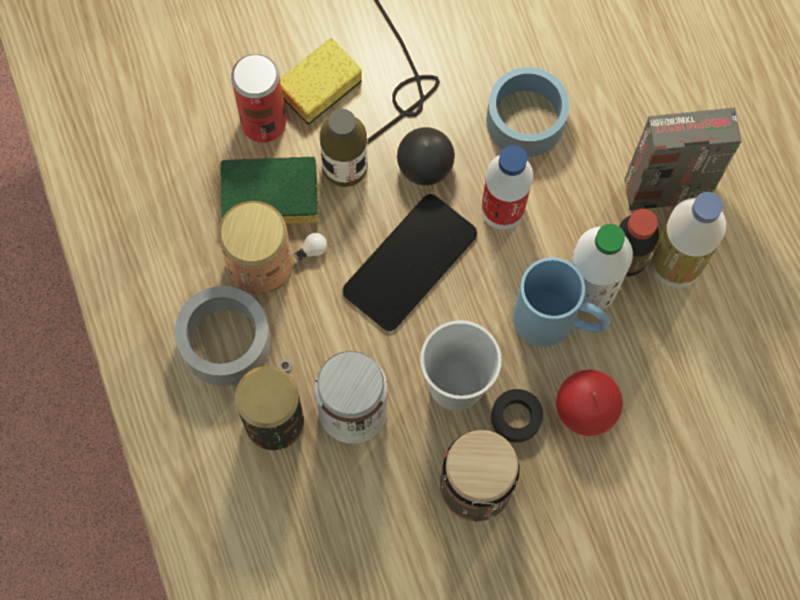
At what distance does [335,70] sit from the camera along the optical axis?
1.848 metres

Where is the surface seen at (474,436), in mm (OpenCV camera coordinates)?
(77, 140, 1636)

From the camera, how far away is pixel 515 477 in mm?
1626

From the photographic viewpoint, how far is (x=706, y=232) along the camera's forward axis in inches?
65.55

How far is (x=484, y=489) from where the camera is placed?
1620 millimetres

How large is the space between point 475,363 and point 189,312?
1.049 feet

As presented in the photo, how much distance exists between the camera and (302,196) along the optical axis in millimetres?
1805

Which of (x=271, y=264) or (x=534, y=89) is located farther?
(x=534, y=89)

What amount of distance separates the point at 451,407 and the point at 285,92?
41.8 centimetres

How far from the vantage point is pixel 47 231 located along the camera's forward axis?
2.551 m

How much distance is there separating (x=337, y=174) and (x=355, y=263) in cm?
10.3

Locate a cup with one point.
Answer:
(460, 364)

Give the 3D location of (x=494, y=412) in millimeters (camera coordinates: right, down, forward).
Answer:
(104, 123, 1746)

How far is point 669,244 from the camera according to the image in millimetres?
1715

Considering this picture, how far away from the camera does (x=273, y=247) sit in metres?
1.703

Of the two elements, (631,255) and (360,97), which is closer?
(631,255)

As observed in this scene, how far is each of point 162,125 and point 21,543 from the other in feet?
2.759

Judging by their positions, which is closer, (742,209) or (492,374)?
(492,374)
